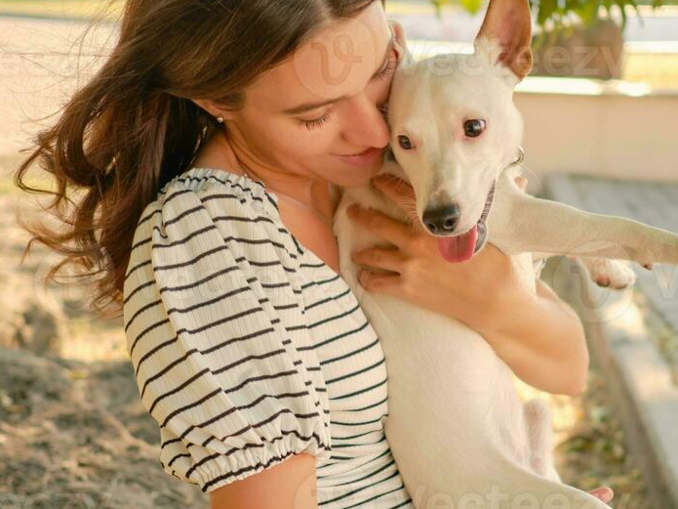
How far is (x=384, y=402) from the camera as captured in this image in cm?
186

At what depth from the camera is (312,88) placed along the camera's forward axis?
180cm

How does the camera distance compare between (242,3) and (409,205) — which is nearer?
(242,3)

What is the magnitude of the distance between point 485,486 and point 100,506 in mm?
1892

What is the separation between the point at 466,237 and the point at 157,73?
0.72m

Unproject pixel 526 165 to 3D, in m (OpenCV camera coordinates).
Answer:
(1.83, -0.86, 9.58)

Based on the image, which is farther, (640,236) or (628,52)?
(628,52)

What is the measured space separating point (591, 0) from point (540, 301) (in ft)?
5.08

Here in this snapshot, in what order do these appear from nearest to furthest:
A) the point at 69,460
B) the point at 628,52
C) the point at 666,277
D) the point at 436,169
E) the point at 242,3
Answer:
the point at 242,3 → the point at 436,169 → the point at 69,460 → the point at 666,277 → the point at 628,52

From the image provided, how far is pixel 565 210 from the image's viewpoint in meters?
2.25

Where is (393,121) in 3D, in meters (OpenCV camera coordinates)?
(0.12, -0.29, 2.16)

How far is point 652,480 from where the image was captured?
4.05m

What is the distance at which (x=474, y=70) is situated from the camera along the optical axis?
229cm

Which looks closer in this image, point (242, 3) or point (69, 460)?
point (242, 3)

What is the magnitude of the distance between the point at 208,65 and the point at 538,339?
38.9 inches

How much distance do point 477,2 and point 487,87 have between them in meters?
1.65

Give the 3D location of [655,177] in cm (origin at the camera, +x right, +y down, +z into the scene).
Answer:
(319, -78, 982)

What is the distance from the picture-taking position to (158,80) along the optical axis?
1.82 meters

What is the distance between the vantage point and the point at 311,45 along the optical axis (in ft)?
5.76

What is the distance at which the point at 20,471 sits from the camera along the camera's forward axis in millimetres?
3522

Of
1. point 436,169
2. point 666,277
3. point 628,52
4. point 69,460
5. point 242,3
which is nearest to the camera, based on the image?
point 242,3

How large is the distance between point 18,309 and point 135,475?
199 centimetres

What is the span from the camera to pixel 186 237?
5.32 feet
